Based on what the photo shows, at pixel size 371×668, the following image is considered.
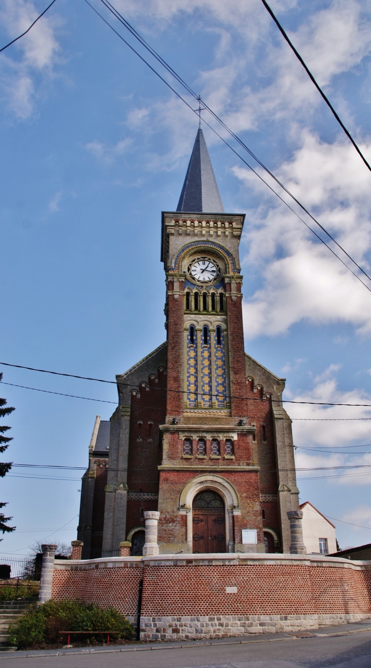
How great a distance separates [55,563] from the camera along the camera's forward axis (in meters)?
20.5

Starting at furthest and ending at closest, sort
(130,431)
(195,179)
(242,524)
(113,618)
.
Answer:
(195,179)
(130,431)
(242,524)
(113,618)

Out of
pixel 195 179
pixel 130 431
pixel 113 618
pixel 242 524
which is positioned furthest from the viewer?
pixel 195 179

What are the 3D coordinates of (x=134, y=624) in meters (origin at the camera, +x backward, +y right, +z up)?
(-18.09, -1.72, -9.87)

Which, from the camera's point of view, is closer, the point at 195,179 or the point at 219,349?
the point at 219,349

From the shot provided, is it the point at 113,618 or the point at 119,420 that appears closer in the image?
the point at 113,618

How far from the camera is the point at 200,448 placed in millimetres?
28750

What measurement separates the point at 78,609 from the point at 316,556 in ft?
28.9

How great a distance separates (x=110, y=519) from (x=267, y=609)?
13089 mm

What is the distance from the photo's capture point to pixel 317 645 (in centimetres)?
1417

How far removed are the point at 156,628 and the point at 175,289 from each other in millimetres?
19910

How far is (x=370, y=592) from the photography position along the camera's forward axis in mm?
21609

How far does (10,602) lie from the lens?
68.6 feet

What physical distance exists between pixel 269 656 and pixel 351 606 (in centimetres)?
836

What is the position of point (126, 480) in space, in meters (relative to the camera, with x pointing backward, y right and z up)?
(-30.38, -3.38, -8.37)

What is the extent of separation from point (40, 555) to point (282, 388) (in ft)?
55.7

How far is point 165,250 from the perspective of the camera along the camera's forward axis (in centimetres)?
3781

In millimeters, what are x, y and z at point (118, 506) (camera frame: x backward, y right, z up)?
(-29312, -3677, -9478)

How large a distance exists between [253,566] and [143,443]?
14240 mm

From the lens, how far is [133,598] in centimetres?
1859

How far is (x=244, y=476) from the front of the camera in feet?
91.6

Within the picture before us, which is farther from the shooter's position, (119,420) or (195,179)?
(195,179)

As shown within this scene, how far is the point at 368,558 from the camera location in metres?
29.2
